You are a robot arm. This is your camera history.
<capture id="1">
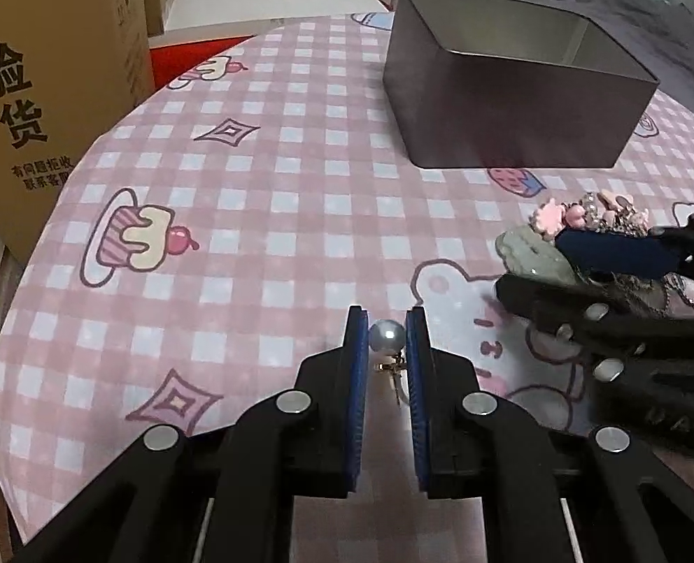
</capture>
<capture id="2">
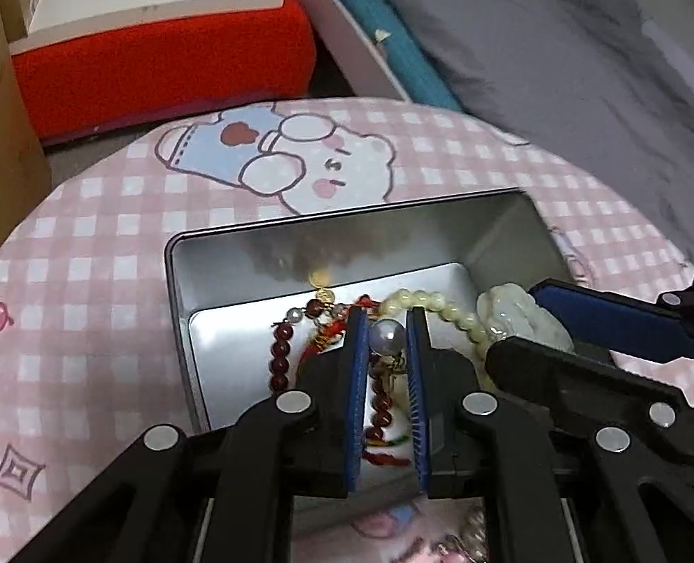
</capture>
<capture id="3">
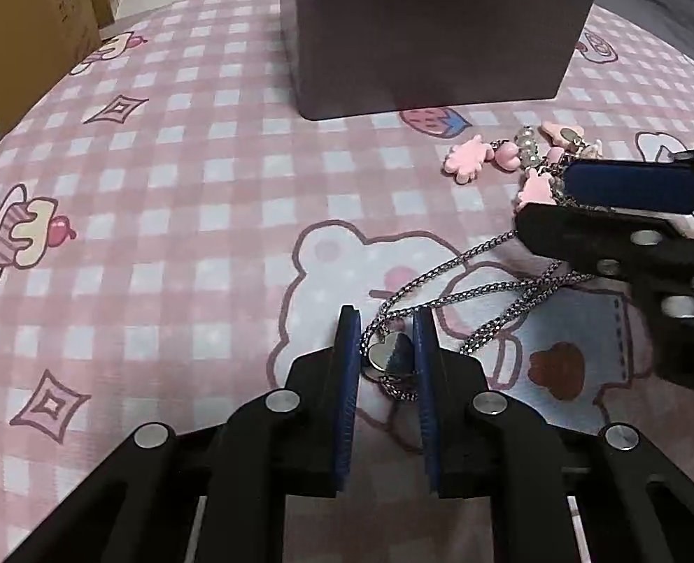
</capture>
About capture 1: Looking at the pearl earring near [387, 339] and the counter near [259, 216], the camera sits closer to the pearl earring.
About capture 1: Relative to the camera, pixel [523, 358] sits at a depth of 6 inches.
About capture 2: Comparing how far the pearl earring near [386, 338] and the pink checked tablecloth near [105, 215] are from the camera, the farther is the pink checked tablecloth.
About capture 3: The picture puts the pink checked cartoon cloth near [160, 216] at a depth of 6 inches.
